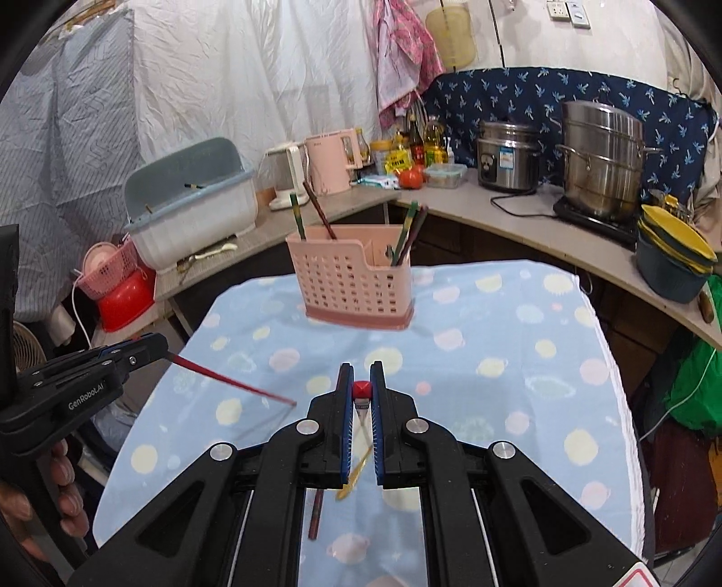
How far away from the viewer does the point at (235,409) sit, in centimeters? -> 34.8
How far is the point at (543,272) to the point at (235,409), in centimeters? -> 57.6
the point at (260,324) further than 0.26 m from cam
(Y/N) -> Y
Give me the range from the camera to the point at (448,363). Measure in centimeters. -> 35.8
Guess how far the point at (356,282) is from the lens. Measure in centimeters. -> 40.7
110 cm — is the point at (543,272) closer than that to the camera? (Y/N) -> Y
